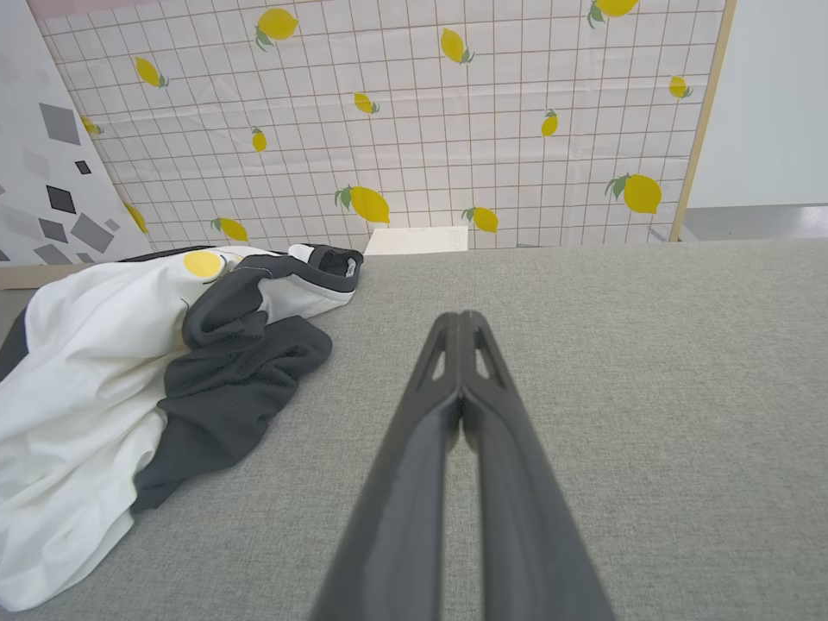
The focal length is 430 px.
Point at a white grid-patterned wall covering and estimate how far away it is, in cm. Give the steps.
Position in the image: (450, 152)
Endpoints: (92, 124), (696, 124)
Size in the image = 696 - 92 = 604 px
Real size ≈ 118.8 cm
Distance = focal length * real size / size in the image = 430 * 118.8 / 604 = 84.6 cm
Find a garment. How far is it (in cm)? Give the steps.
Position in the image: (232, 380)
Endpoints: (179, 358), (267, 428)
Size in the image = sqrt((267 - 179)^2 + (428 - 358)^2) = 112 px
Real size ≈ 6.9 cm
Distance = focal length * real size / size in the image = 430 * 6.9 / 112 = 26.5 cm
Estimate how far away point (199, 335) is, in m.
0.251
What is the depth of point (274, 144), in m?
0.856
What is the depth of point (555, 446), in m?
0.245
